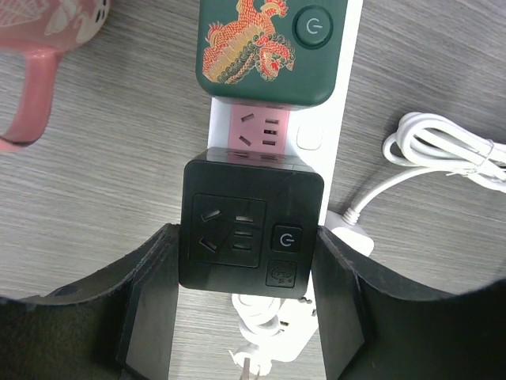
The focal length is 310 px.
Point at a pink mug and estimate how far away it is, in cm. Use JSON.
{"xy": [41, 29], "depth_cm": 13.4}
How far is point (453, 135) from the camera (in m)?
0.247
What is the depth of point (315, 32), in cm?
11.4
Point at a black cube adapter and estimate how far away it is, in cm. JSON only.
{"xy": [251, 203], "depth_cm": 12.8}
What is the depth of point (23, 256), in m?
0.261
